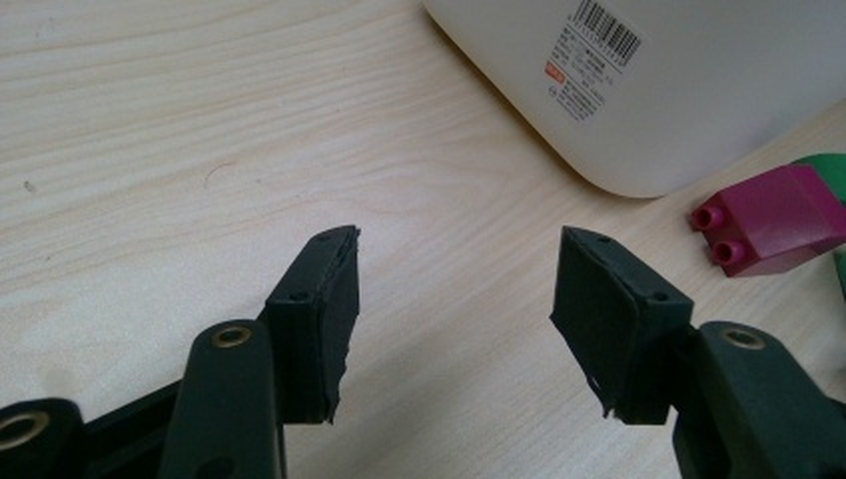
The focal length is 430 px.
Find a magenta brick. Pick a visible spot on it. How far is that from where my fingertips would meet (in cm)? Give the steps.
Where the fingertips would meet: pixel (462, 264), depth ≈ 11.2 cm
Magenta brick: pixel (771, 222), depth ≈ 15.6 cm
Ahead = object depth − fingertip depth = 15.6 − 11.2 = 4.4 cm
Right of the fingertips ≈ 11.7 cm
Down from the fingertips ≈ -1.2 cm
Distance = √(ahead² + right² + down²) = √(4.4² + 11.7² + (-1.2)²) = 12.6 cm
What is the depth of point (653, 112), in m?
0.14
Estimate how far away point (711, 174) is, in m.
0.18
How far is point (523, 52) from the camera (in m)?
0.16
